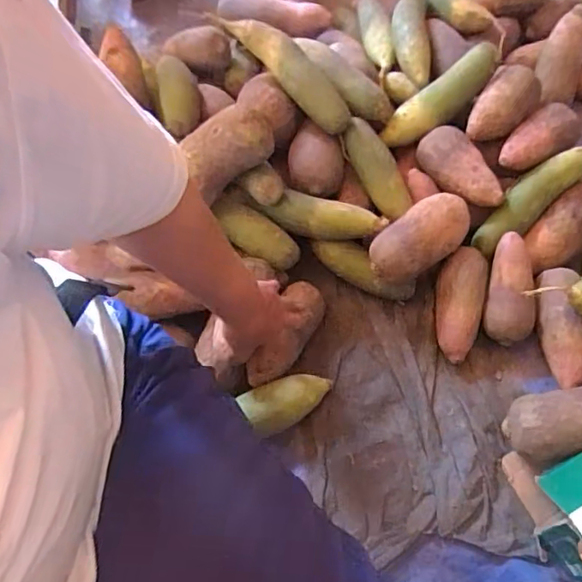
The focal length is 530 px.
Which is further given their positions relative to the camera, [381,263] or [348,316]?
[348,316]

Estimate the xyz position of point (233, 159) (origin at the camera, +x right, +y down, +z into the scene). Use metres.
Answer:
(-0.059, -0.161, 0.693)

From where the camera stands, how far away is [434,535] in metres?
0.605

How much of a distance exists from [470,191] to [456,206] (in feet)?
0.150

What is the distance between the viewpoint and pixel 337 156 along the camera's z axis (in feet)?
2.459

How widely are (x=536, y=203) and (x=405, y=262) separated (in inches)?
8.38

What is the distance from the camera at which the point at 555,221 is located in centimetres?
69.5

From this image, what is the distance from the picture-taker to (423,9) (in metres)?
0.832

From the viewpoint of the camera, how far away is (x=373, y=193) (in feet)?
2.479

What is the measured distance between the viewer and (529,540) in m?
0.587

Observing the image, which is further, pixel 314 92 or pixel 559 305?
pixel 314 92

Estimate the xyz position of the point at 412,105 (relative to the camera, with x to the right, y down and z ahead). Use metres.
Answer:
(0.184, -0.265, 0.756)

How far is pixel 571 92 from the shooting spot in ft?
2.735

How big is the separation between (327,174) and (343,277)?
14.6 cm

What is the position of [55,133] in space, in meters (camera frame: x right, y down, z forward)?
(-0.079, -0.055, 0.212)

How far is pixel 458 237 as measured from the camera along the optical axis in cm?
68.5

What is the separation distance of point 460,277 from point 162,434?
1.562 feet

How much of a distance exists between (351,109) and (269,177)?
15.9 centimetres

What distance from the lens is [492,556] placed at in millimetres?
586

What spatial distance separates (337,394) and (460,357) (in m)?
0.177
